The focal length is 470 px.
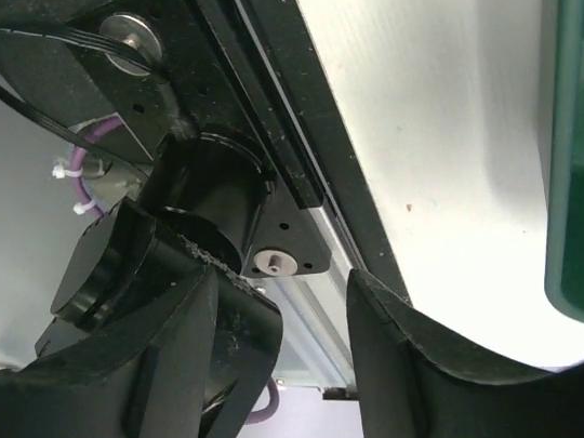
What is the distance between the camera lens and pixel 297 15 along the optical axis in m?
0.20

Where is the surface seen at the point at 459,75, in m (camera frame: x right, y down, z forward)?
(0.072, -0.062, 0.203)

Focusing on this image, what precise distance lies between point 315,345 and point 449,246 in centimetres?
17.4

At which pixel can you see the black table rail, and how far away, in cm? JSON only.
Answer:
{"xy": [267, 124], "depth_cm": 24.1}

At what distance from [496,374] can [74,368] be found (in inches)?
2.40

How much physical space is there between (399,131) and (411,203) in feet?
0.16

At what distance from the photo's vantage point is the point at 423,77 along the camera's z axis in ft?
0.68

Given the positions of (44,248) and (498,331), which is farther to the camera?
(44,248)

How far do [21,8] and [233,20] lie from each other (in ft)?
0.33

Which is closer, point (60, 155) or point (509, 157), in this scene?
point (509, 157)

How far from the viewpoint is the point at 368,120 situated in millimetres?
229

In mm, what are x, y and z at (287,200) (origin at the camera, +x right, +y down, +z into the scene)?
(-3, -11, 272)

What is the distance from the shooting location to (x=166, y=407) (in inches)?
3.39

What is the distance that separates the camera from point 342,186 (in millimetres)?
265

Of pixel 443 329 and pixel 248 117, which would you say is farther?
pixel 248 117

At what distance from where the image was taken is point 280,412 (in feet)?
1.59

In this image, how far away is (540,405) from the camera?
0.04 m

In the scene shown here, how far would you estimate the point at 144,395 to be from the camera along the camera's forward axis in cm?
7.3
